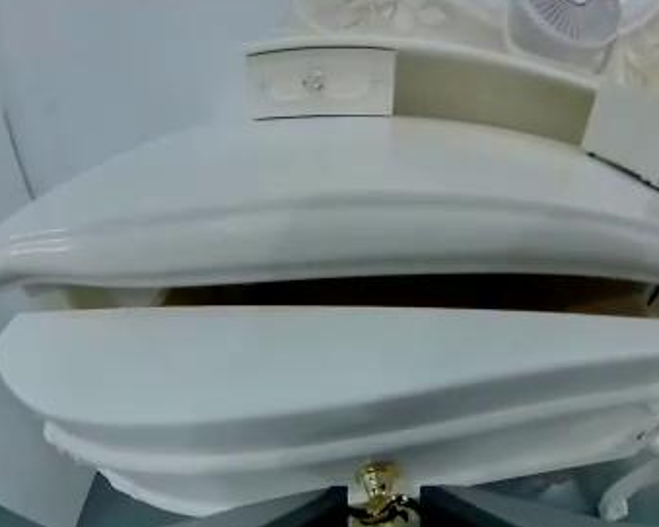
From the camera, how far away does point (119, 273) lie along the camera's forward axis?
11.2 centimetres

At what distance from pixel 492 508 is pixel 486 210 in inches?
3.98

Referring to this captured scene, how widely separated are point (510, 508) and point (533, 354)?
0.049 m

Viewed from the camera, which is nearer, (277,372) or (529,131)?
(277,372)

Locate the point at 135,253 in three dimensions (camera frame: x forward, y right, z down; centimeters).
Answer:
(10.9, -7.5, -0.7)

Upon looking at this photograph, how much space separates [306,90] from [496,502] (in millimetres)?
393

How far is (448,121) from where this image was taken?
349mm

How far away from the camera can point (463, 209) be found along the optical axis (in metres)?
0.104

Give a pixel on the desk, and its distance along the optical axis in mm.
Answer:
(383,214), 104 mm

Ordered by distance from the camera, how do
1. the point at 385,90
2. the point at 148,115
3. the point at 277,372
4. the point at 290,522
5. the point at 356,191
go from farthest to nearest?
the point at 148,115 > the point at 385,90 > the point at 356,191 > the point at 277,372 > the point at 290,522

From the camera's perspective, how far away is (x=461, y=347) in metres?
0.084

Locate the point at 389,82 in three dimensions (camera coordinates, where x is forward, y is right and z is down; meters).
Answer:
(0.328, 0.061, -0.212)

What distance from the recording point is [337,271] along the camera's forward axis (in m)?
0.107

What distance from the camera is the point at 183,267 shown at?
0.108m

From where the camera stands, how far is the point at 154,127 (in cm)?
52.3

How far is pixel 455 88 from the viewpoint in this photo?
1.163 ft

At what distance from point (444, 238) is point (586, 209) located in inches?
2.90

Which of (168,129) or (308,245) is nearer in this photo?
(308,245)
